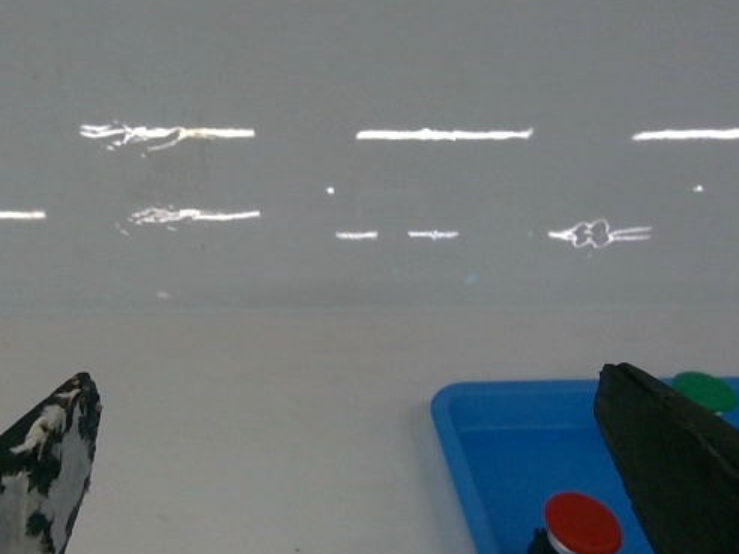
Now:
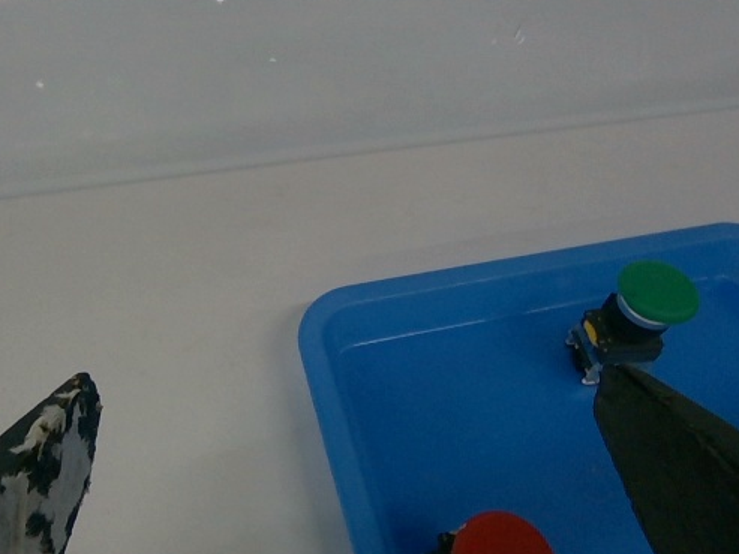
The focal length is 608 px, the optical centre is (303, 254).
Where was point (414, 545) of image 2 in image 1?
out of view
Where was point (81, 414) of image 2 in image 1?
on the gripper
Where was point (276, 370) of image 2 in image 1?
[411, 439]
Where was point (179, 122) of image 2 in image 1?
[342, 276]
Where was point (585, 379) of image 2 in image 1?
hidden
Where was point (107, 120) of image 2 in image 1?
[293, 270]
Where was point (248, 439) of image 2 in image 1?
[390, 479]
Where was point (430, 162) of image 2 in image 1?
[531, 321]
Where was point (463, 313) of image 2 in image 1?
[557, 416]
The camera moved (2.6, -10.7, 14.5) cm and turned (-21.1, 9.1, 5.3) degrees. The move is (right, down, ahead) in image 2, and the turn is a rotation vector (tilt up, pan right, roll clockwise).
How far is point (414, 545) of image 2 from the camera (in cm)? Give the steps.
Match in image 1: out of view, so can't triangulate
Depth ≈ 28.5 cm
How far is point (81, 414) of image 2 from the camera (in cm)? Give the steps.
Match in image 1: it moves with the camera, so can't triangulate
Depth ≈ 9.1 cm
